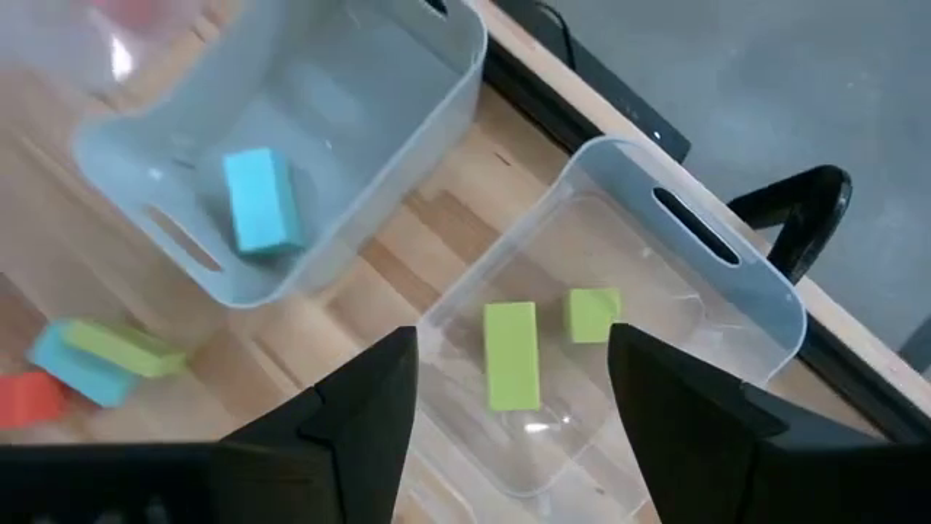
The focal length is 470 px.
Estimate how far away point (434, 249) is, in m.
0.311
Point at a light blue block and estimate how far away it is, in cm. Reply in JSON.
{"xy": [102, 380], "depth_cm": 29.9}
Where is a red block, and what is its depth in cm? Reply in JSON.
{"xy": [31, 390], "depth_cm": 28.9}
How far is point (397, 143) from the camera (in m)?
0.314
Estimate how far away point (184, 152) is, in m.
0.307
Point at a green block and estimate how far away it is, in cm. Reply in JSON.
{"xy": [512, 358], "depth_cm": 26.8}
